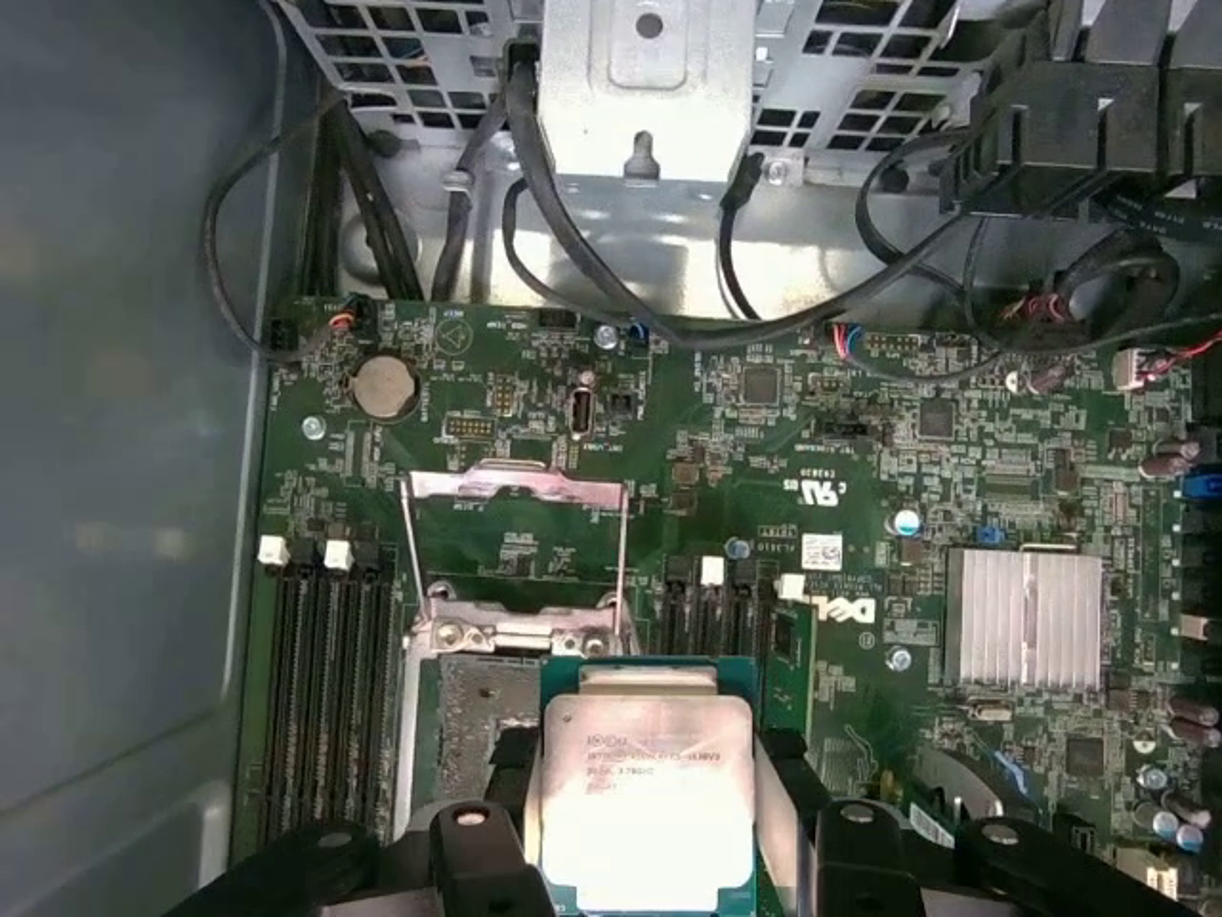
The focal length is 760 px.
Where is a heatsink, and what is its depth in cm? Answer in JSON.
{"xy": [1024, 616], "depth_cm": 23.3}
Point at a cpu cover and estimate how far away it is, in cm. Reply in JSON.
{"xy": [518, 478], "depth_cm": 24.1}
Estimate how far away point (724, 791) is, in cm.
15.3
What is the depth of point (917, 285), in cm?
26.1
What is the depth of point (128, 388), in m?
0.182
